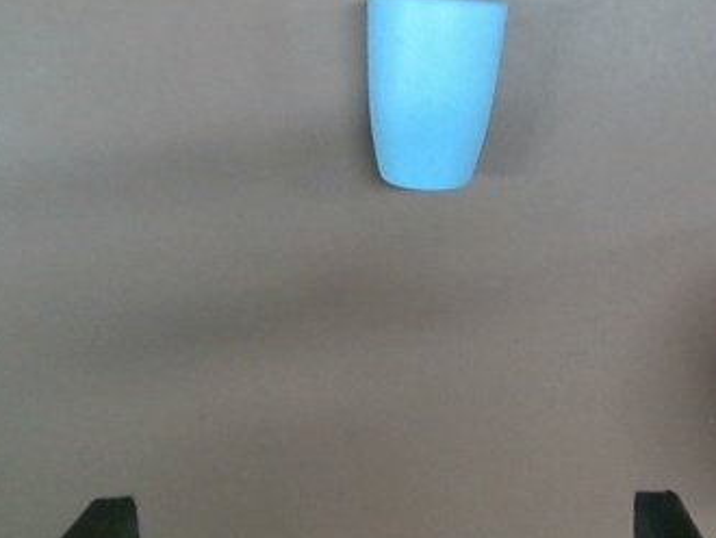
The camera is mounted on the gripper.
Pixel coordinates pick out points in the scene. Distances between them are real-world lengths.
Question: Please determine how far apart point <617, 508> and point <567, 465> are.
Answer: 4.5 centimetres

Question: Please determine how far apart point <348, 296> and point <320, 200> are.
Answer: 6.3 centimetres

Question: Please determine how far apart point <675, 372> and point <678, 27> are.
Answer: 21.5 centimetres

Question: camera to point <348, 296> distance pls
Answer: 53.9 centimetres

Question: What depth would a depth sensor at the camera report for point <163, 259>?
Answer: 55.0 centimetres

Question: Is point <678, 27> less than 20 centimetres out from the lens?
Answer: No

